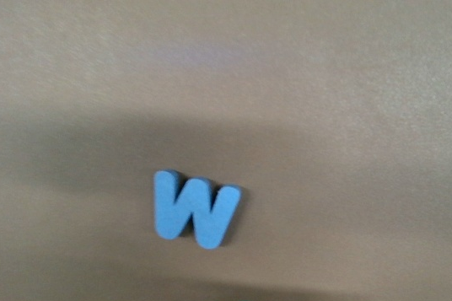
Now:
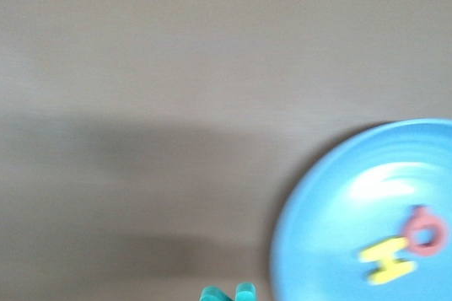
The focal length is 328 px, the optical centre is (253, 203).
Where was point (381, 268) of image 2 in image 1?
out of view
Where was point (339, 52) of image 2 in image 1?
out of view
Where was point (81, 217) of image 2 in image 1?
out of view
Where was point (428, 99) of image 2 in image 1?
out of view
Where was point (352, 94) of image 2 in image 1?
out of view
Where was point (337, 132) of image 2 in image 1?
out of view
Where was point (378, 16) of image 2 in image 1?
out of view
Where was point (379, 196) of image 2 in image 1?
out of view
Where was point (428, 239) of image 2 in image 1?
out of view
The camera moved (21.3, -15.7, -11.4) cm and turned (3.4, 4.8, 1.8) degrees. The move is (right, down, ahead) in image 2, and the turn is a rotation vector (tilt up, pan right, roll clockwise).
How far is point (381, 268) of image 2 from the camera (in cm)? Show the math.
Match in image 1: out of view, so can't triangulate
Depth by eye: about 25.0 cm
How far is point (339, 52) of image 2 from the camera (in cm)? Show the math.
Match in image 1: out of view, so can't triangulate
Depth by eye: about 22.7 cm
